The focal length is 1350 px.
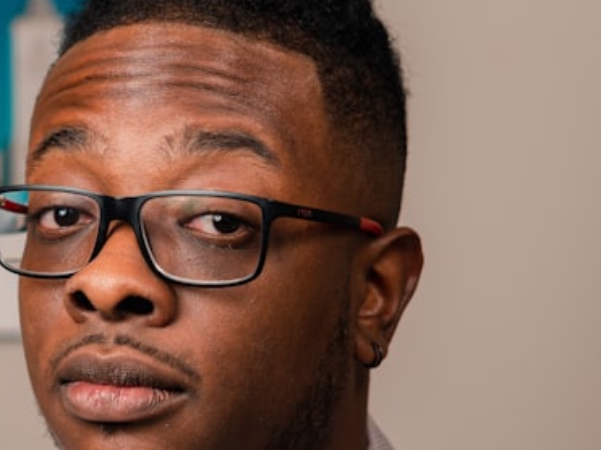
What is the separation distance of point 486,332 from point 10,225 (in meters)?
1.06

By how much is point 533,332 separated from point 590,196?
0.23m

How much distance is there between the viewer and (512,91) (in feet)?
7.01

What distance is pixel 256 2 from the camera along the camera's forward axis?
1.22m

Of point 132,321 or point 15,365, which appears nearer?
point 132,321

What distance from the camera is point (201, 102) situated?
3.78 feet

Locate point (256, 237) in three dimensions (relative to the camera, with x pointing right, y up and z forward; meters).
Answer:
(-0.04, -0.01, 1.13)

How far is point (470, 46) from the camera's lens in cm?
213

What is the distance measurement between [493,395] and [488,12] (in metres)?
0.59

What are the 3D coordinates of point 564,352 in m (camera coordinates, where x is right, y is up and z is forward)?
(0.40, -0.20, 2.14)

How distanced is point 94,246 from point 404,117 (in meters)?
0.39

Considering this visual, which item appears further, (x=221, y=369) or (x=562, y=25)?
(x=562, y=25)

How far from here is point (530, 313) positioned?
2134 millimetres

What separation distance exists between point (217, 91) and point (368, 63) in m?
0.20

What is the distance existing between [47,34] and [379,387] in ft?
2.43

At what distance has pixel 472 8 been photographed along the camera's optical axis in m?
2.13

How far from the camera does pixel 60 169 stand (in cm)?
116

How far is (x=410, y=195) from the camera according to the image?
6.91 ft

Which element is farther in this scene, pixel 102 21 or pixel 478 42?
pixel 478 42

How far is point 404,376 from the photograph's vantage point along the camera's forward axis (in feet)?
6.92

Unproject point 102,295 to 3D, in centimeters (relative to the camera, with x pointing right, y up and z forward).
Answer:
(-16, -6, 108)
